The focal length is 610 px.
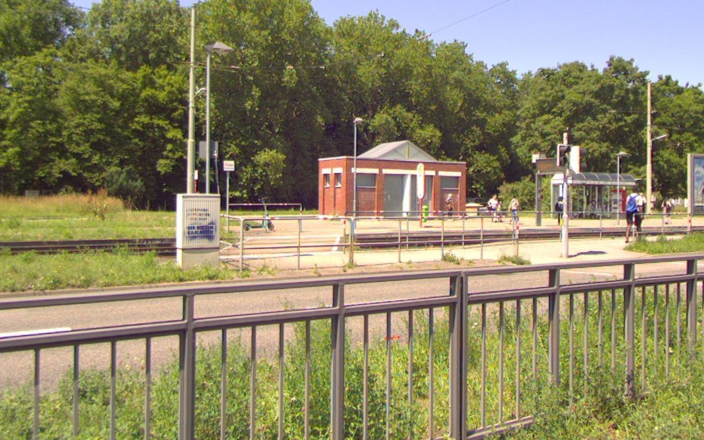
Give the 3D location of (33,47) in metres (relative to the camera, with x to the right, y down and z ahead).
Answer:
(-33.28, -17.28, 61.88)

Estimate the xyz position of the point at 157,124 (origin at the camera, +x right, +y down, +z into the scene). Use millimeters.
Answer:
(-16264, -7683, 50337)

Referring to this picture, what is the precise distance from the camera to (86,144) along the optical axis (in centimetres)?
4610

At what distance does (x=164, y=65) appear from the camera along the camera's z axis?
5768 cm

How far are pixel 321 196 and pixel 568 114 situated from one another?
36.6m

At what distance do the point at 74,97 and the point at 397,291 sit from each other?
152 feet

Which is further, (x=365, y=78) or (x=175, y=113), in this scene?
(x=365, y=78)

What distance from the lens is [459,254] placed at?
14.7 metres

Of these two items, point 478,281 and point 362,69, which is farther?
point 362,69

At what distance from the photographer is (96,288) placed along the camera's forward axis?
32.3 feet

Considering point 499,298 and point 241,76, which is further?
point 241,76

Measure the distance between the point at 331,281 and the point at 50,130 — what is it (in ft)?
138

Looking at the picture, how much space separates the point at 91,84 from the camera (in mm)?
46576

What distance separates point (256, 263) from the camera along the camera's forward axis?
11.8 meters

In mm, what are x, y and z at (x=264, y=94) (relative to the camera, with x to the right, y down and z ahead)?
(-9648, -13272, 65886)

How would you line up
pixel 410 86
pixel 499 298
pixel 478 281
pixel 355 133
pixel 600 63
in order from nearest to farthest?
1. pixel 499 298
2. pixel 478 281
3. pixel 600 63
4. pixel 410 86
5. pixel 355 133

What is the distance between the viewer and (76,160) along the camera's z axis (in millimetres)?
45877

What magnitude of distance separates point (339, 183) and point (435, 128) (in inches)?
1489

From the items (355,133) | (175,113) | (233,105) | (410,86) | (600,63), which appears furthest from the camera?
(355,133)

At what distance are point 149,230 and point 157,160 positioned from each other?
3182 centimetres

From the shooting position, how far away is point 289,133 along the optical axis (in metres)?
58.9

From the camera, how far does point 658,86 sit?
3005 inches

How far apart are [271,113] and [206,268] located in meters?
46.3
